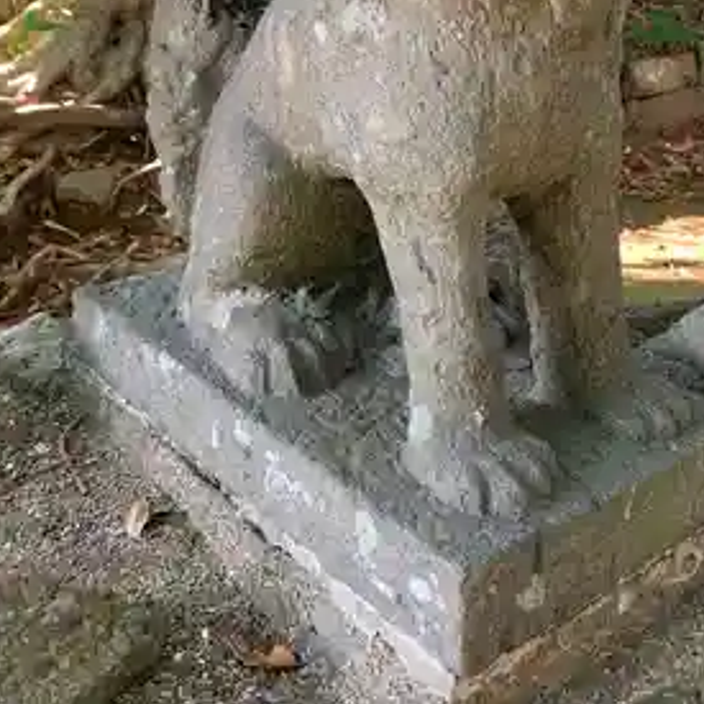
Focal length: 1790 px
Find the distance between the gray stone slab located at [408, 536] and the camera. I need it in cm. Roughly is fine. Reply in plain English.
Answer:
The camera's distance to the gray stone slab located at [408, 536] comes out to 158 centimeters.
Find the distance between the point at [528, 101] and the camera. I need it in cm. Roughly is fine. Reply in plain English.
Answer:
The camera's distance to the point at [528, 101] comes out to 156 centimeters.
Find the distance between the stone komainu statue located at [441, 78] and the camera. I need it in cm. Roughly is fine. Reply in plain English.
Answer:
The camera's distance to the stone komainu statue located at [441, 78] comes out to 154 centimeters.
Find the distance between the point at [428, 160] and the camera. I need it in cm. Roughly is fine. Reply in plain English.
Answer:
The camera's distance to the point at [428, 160] comes out to 156 centimeters.
Find the distance between the point at [67, 564] and the camera. I need it in cm. Roughly is fine. Reply in plain English.
Answer:
The camera's distance to the point at [67, 564] comes out to 181 centimeters.
